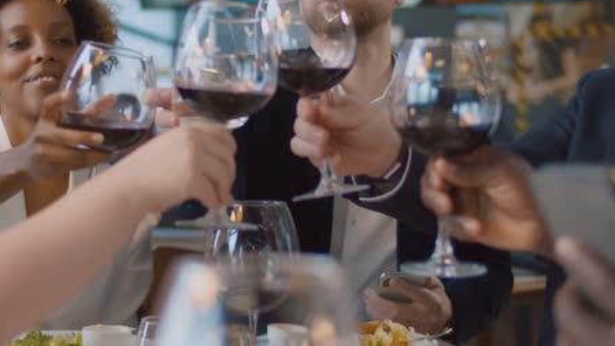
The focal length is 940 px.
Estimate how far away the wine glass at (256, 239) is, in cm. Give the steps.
Edge pixels: (251, 200), (251, 331)
True size ≈ 19.1 cm
Apparent size = 331 − 200 = 131 px
Distance = focal length × true size / apparent size = 940 × 19.1 / 131 = 137.1 cm
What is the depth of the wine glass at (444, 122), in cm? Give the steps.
Edge pixels: (444, 38), (444, 277)
True size ≈ 29.5 cm
Apparent size = 277 − 38 = 239 px
Distance = focal length × true size / apparent size = 940 × 29.5 / 239 = 116.0 cm
